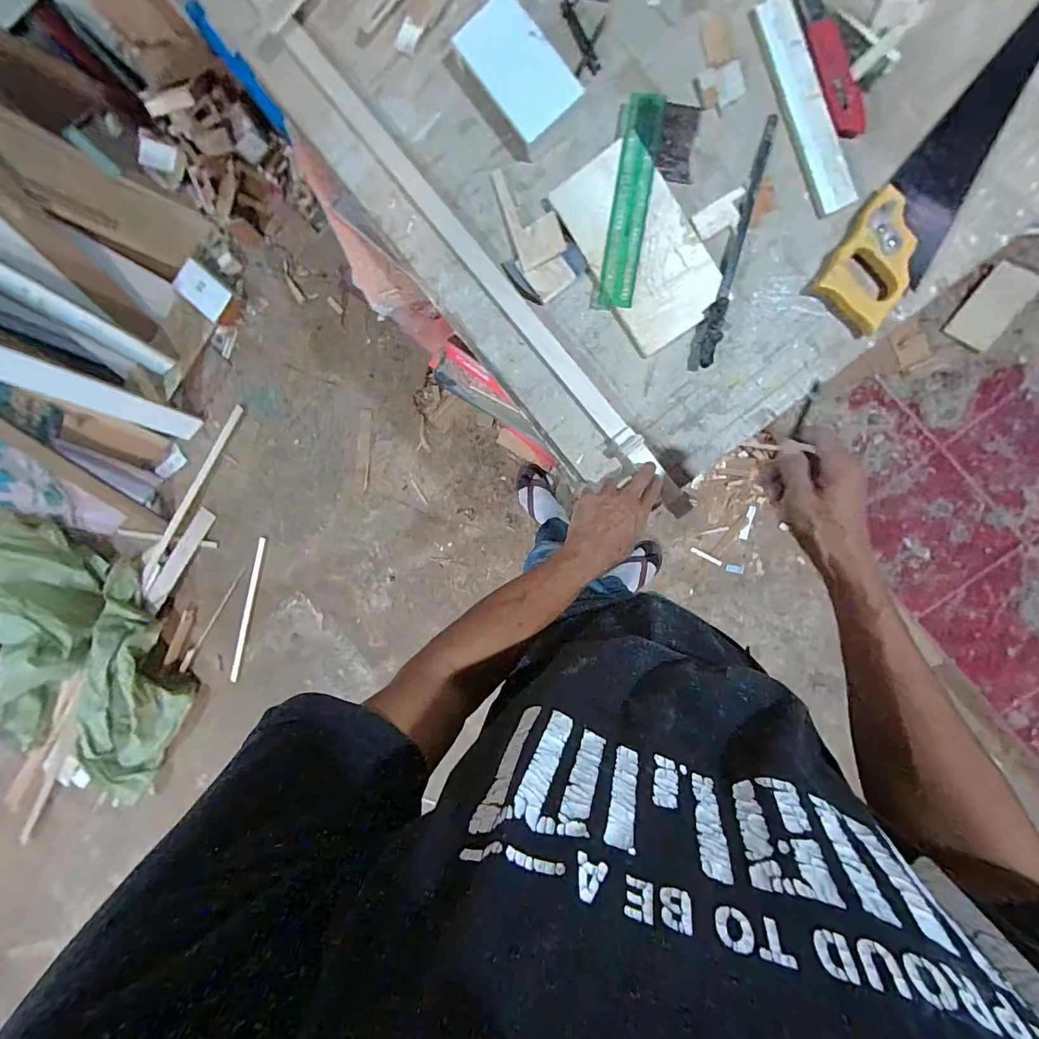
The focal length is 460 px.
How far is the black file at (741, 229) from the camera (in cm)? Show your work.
Edges: (771, 113), (701, 369)
Physical size: about 34.1 cm
Apparent size = sqrt((771 - 701)^2 + (369 - 113)^2) = 265 px
Distance from the camera = focal length * physical size / apparent size = 460 * 34.1 / 265 = 59.2 cm
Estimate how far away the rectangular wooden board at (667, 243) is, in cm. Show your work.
Edges: (586, 164), (688, 332)
Physical size: about 26.0 cm
Apparent size = sqrt((688 - 586)^2 + (332 - 164)^2) = 197 px
Distance from the camera = focal length * physical size / apparent size = 460 * 26.0 / 197 = 60.7 cm
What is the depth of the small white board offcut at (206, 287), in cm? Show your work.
Edges: (179, 270), (225, 310)
Physical size: about 18.9 cm
Apparent size = sqrt((225 - 179)^2 + (310 - 270)^2) = 61 px
Distance from the camera = focal length * physical size / apparent size = 460 * 18.9 / 61 = 142.5 cm
